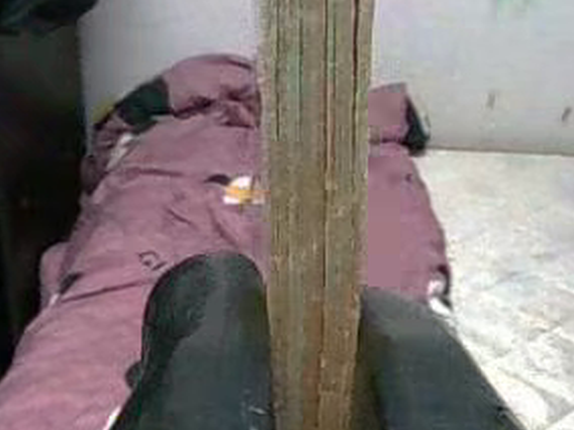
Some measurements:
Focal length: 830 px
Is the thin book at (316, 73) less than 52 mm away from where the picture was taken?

no

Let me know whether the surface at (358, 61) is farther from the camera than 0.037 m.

yes

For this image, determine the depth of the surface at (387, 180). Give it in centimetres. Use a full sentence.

The estimated depth of the surface at (387, 180) from the camera is 111.5 cm.

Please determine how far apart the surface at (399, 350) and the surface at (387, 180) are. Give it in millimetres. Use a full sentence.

In the real scene, the surface at (399, 350) and the surface at (387, 180) are separated by 1048 mm, point to point.

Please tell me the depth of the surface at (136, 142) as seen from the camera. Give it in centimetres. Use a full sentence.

From where the picture was taken, the surface at (136, 142) is about 120.2 cm away.

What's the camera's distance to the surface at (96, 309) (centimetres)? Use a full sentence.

In this image, the depth of the surface at (96, 309) is roughly 83.3 cm.

